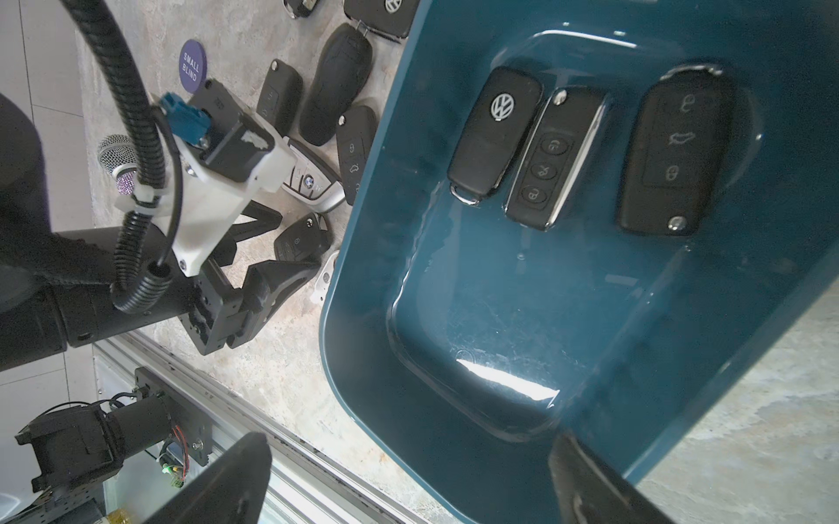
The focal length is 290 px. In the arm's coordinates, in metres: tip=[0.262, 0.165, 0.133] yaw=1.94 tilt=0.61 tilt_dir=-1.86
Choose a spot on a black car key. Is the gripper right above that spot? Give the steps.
Black car key: pixel (566, 126)
Spot straight below the gripper: (494, 339)
Error right in the image ~ 0.037 m
Error up in the image ~ 0.116 m
Image right, in the arm's axes = (cos(yaw), sin(yaw)) = (cos(1.94), sin(1.94)) = (-0.361, 0.933)
Image up, in the arm's axes = (-sin(yaw), cos(yaw)) = (-0.933, -0.361)
Move = error right * image right + error up * image up = 0.037 * (-0.361, 0.933) + 0.116 * (-0.933, -0.361) = (-0.122, -0.007) m
Goal = tip + move = (0.262, 0.165) + (-0.122, -0.007) = (0.140, 0.158) m
Length of the move = sqrt((-0.122)**2 + (-0.007)**2) = 0.122 m
Lined up (within 0.02 m)? 0.122 >= 0.02, so no
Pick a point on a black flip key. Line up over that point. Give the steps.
Black flip key: pixel (356, 122)
Spot straight below the gripper: (494, 339)
Error right in the image ~ -0.101 m
Error up in the image ~ 0.144 m
Image right, in the arm's axes = (cos(yaw), sin(yaw)) = (cos(1.94), sin(1.94)) = (-0.361, 0.933)
Image up, in the arm's axes = (-sin(yaw), cos(yaw)) = (-0.933, -0.361)
Move = error right * image right + error up * image up = -0.101 * (-0.361, 0.933) + 0.144 * (-0.933, -0.361) = (-0.098, -0.146) m
Goal = tip + move = (0.262, 0.165) + (-0.098, -0.146) = (0.164, 0.019) m
Length of the move = sqrt((-0.098)**2 + (-0.146)**2) = 0.176 m
Lined up before moving (within 0.02 m)? 0.176 >= 0.02, so no
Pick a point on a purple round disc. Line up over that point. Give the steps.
Purple round disc: pixel (193, 57)
Spot straight below the gripper: (494, 339)
Error right in the image ~ -0.336 m
Error up in the image ~ 0.253 m
Image right, in the arm's axes = (cos(yaw), sin(yaw)) = (cos(1.94), sin(1.94)) = (-0.361, 0.933)
Image up, in the arm's axes = (-sin(yaw), cos(yaw)) = (-0.933, -0.361)
Move = error right * image right + error up * image up = -0.336 * (-0.361, 0.933) + 0.253 * (-0.933, -0.361) = (-0.115, -0.405) m
Goal = tip + move = (0.262, 0.165) + (-0.115, -0.405) = (0.147, -0.240) m
Length of the move = sqrt((-0.115)**2 + (-0.405)**2) = 0.421 m
Lined up before moving (within 0.02 m)? 0.421 >= 0.02, so no
